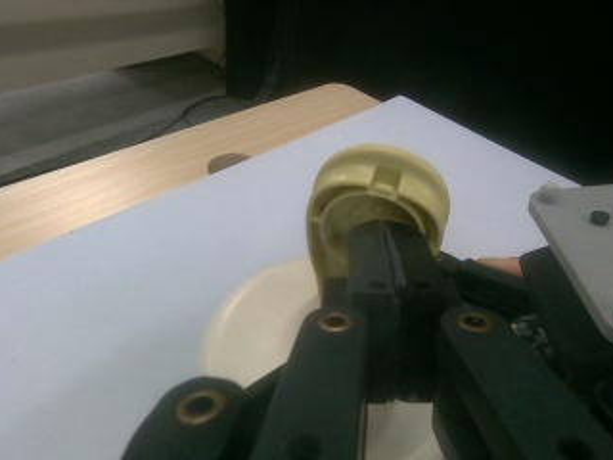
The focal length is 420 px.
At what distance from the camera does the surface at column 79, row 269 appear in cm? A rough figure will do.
27 centimeters
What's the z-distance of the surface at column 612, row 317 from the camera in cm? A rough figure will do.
7 centimeters
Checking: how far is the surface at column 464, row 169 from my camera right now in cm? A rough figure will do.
41 centimeters
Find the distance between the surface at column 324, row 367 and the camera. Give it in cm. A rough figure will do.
6 centimeters
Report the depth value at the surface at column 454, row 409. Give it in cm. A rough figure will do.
7 centimeters
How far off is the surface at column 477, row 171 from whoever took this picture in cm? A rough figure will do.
41 centimeters
